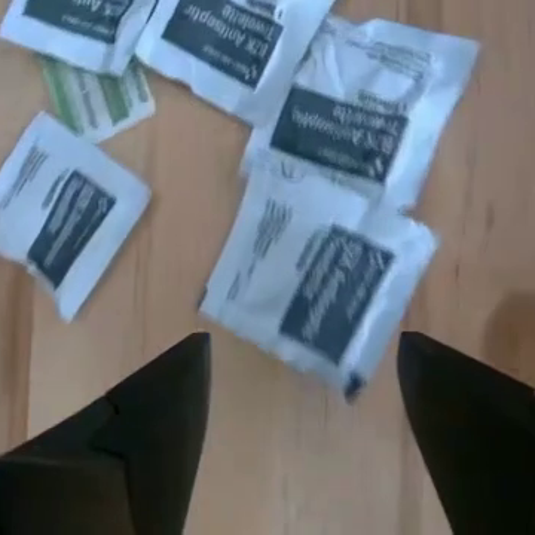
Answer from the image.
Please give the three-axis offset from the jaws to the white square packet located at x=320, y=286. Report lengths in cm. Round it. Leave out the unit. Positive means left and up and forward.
[-1, 0, 3]
